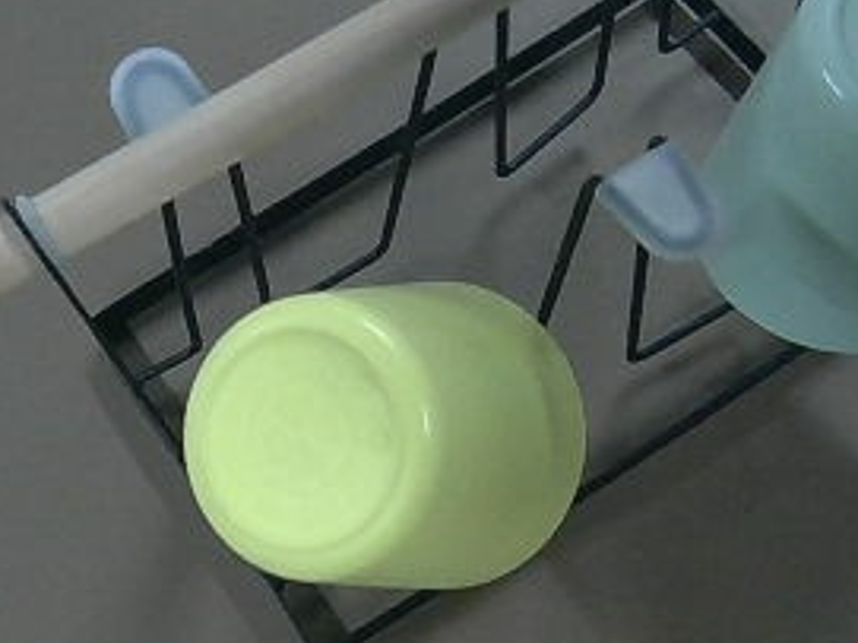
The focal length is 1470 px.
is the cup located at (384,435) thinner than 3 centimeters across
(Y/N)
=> N
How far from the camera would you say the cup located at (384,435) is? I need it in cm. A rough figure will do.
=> It's about 29 centimeters away.
